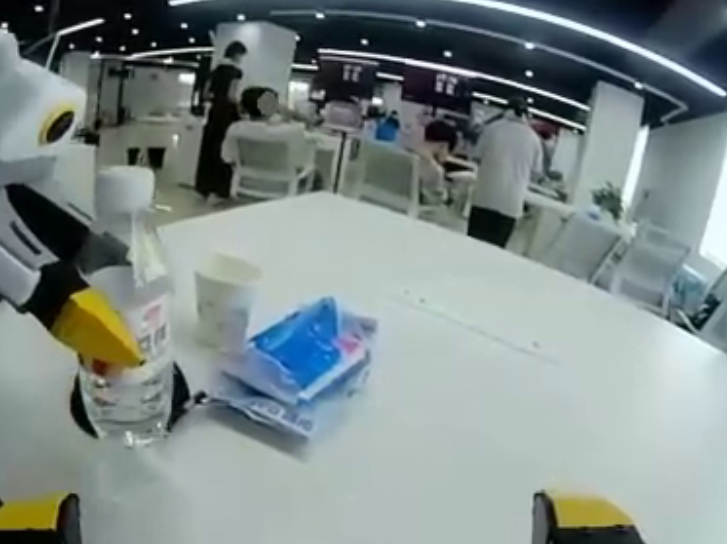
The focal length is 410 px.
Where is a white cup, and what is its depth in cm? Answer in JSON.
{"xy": [229, 279], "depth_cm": 43.5}
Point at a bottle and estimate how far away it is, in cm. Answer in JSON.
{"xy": [121, 260], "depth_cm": 19.9}
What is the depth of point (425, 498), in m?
0.300
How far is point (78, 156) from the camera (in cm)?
178.5
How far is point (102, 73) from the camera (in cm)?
456.1
